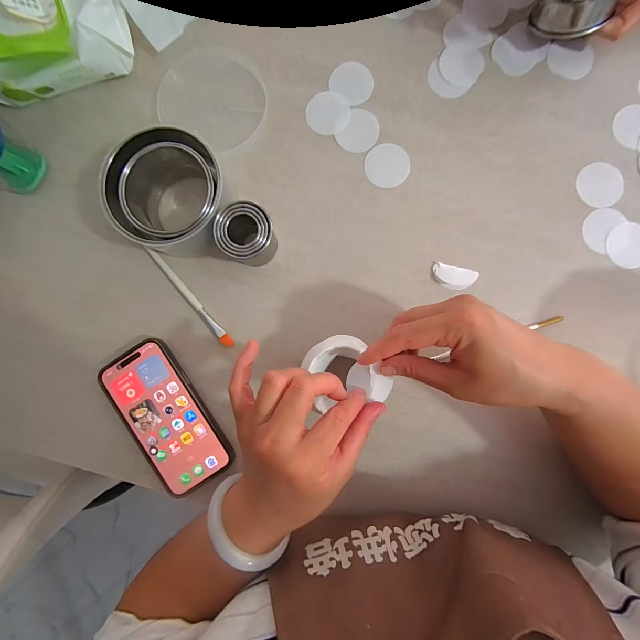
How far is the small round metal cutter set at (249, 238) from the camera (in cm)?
30.1
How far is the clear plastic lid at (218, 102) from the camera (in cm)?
33.1
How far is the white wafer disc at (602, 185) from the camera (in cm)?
31.9
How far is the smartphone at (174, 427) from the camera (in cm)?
31.6
